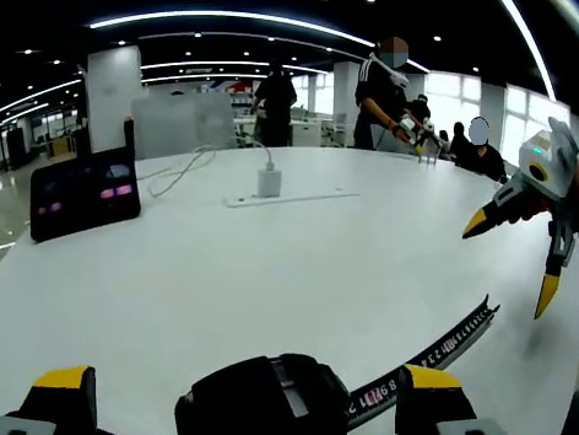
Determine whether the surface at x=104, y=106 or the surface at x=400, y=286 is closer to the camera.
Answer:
the surface at x=400, y=286
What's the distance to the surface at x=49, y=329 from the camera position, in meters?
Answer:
0.161 m
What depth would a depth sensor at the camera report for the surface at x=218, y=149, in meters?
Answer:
1.113 m
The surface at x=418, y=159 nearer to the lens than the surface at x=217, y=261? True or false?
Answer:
false
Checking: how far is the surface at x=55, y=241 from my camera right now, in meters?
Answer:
0.315 m
